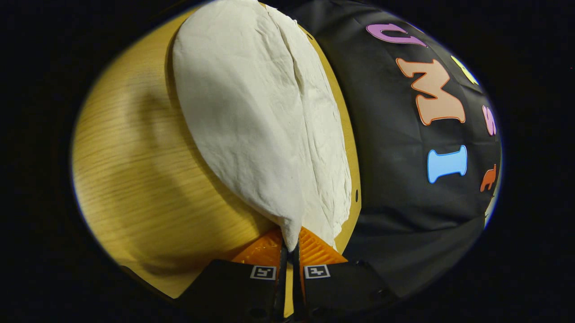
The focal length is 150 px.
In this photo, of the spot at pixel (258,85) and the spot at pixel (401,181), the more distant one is the spot at pixel (401,181).
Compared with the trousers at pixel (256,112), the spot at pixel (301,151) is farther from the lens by 6.0 cm.
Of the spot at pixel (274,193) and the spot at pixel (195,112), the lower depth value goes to the spot at pixel (195,112).
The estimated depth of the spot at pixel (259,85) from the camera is 10.5 cm.
